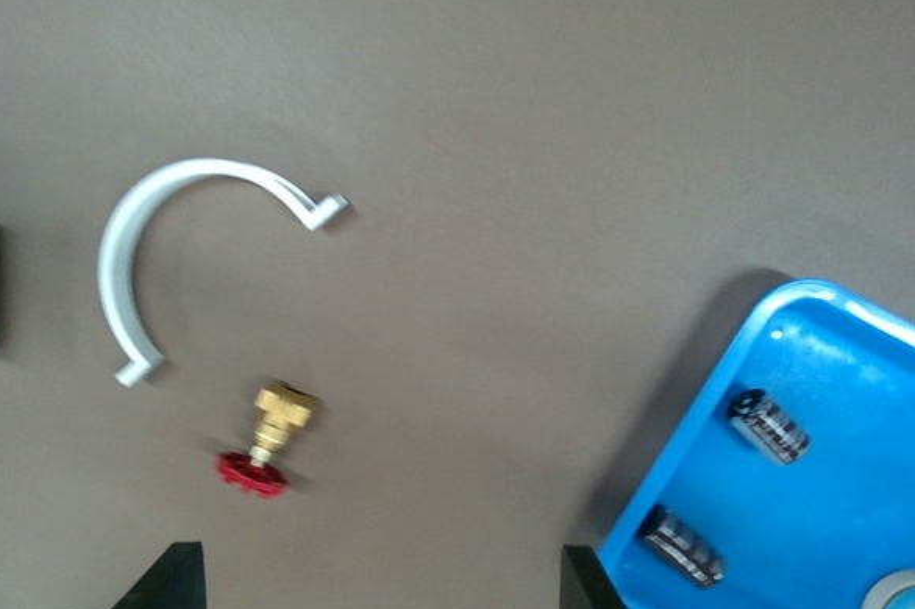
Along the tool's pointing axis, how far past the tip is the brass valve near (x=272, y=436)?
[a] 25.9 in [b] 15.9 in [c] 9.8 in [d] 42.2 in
[c] 9.8 in

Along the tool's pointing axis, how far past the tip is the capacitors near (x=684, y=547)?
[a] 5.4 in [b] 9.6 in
[b] 9.6 in

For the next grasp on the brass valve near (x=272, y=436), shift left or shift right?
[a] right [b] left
[b] left

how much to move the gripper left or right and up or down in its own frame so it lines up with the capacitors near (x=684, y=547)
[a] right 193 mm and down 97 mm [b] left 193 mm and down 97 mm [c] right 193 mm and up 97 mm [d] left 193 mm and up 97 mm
[a] right 193 mm and down 97 mm

